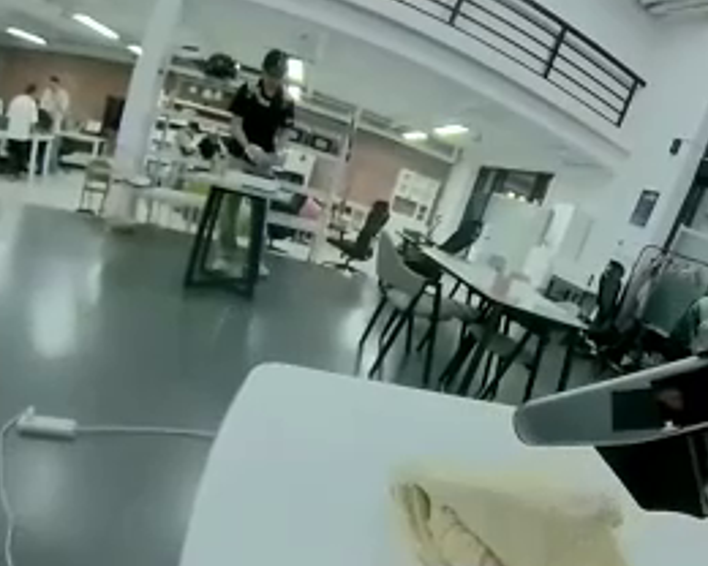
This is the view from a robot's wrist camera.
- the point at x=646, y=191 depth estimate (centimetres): 419.0
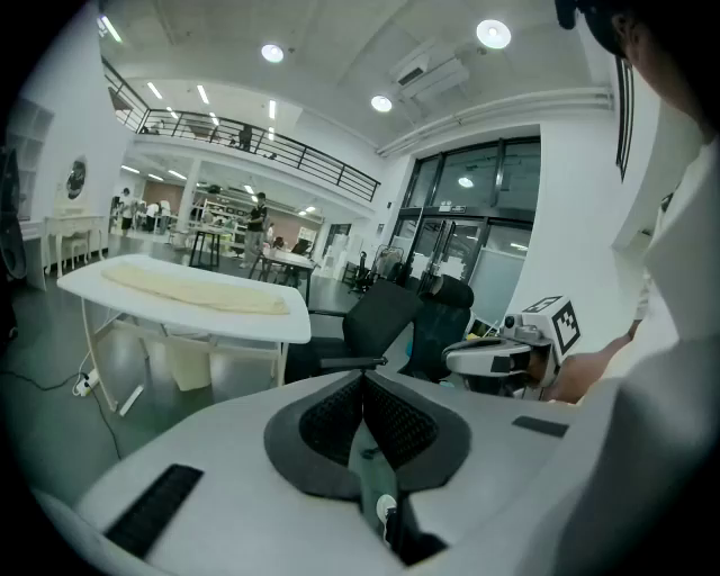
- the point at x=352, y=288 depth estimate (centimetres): 512.9
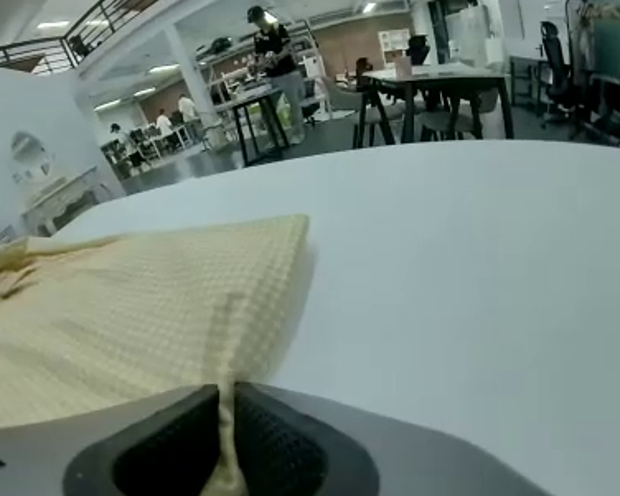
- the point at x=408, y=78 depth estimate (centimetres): 110.3
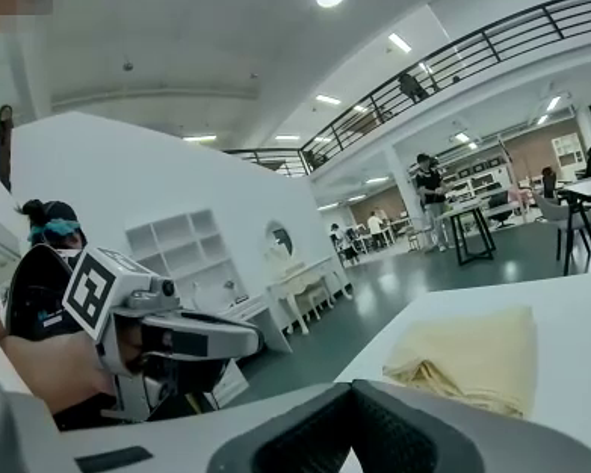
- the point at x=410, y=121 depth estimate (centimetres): 408.4
